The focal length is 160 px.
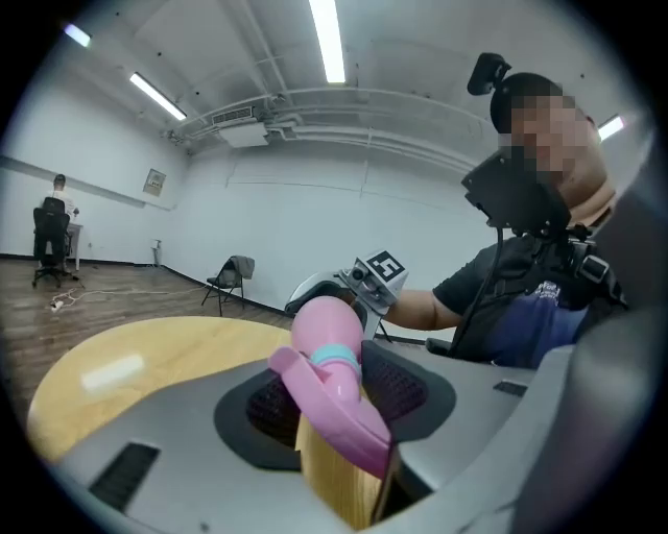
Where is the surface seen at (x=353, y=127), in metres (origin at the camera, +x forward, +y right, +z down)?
(2.110, 0.343, -2.280)

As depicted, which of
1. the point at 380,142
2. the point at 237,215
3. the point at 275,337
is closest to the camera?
the point at 275,337

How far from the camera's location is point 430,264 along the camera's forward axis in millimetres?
2514

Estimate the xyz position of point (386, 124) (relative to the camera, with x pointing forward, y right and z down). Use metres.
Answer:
(2.453, 1.087, -2.834)

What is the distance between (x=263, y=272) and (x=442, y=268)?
329.9 centimetres

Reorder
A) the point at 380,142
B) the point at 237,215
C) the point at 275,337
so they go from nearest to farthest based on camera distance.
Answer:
the point at 275,337 < the point at 380,142 < the point at 237,215

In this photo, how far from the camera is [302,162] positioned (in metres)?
2.843

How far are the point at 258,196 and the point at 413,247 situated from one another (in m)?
3.181

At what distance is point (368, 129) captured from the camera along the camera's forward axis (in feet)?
6.759

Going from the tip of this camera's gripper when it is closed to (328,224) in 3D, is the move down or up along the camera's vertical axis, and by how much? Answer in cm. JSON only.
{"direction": "up", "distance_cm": 77.4}

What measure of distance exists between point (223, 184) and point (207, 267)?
2.017 m

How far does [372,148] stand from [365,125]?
520mm

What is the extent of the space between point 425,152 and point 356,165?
1270 mm

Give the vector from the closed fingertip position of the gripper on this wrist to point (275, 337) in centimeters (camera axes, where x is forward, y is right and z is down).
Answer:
(33.7, -18.6, 17.1)

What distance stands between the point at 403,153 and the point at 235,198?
3.518m

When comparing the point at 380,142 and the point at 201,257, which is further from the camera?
the point at 201,257

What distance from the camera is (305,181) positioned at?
2.821 meters

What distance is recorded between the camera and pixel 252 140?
2602mm

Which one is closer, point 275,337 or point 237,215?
point 275,337

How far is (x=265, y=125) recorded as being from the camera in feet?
7.387

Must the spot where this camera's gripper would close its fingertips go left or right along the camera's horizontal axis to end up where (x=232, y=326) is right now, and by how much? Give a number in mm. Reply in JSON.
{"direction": "left", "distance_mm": 334}

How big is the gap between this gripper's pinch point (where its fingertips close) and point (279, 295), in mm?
2941

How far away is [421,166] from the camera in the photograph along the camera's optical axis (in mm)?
2538

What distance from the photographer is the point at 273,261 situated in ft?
9.380

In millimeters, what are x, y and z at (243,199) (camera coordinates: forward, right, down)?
(2993, -1911, -1413)

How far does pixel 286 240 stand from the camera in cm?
283.8
